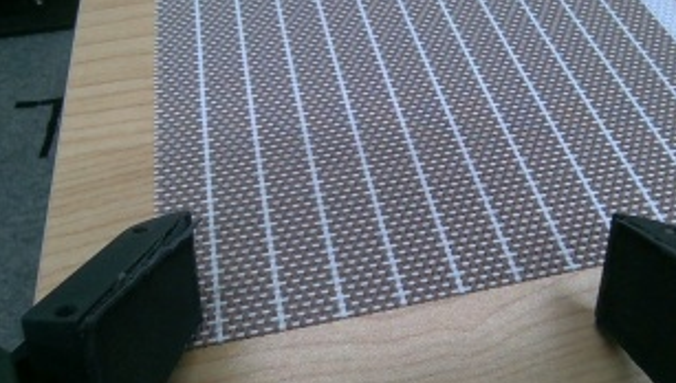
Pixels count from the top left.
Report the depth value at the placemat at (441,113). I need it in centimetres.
13.0

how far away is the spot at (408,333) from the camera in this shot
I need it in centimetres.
9.8

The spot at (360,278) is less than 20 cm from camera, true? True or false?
True

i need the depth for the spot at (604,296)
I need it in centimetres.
8.9

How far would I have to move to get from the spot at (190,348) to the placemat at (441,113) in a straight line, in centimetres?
8.5

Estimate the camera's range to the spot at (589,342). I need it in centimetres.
9.5

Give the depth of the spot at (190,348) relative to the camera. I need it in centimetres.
9.9

